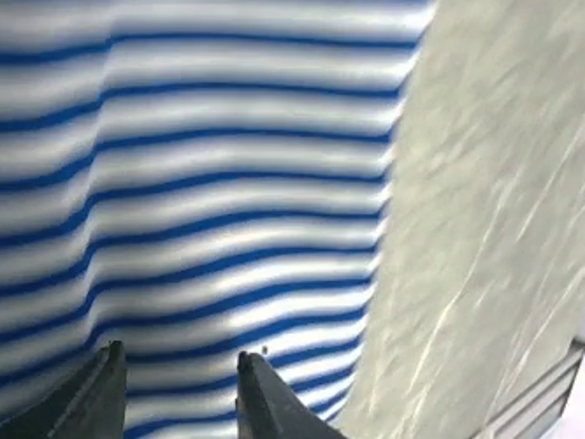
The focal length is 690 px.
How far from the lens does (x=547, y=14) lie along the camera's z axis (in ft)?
1.000

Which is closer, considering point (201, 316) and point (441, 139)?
point (201, 316)

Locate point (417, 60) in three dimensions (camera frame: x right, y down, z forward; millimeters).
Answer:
(40, -51, 235)

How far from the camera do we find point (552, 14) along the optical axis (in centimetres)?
31.0

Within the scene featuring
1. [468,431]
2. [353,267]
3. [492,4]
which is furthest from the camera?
[468,431]

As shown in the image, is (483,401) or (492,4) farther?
(483,401)

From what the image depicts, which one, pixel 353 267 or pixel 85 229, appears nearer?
pixel 85 229

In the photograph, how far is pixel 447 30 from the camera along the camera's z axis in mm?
244

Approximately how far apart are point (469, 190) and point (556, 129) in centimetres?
8.5

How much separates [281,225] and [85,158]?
73 mm

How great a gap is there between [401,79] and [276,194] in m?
0.063

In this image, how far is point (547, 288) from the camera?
1.484 feet

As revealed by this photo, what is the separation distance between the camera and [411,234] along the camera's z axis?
0.902 feet

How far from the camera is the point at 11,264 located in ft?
0.443

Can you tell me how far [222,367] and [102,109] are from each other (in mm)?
88

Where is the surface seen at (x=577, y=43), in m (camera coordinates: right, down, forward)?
(0.130, -0.080, 0.343)

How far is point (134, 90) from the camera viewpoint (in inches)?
5.80

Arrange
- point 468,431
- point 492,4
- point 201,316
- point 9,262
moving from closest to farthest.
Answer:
1. point 9,262
2. point 201,316
3. point 492,4
4. point 468,431

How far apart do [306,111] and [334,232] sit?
4.5 cm

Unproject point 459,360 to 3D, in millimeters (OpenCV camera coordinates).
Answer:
(87, 75, 370)

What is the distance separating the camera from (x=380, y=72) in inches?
8.61

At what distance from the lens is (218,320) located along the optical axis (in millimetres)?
190

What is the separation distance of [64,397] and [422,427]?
288mm
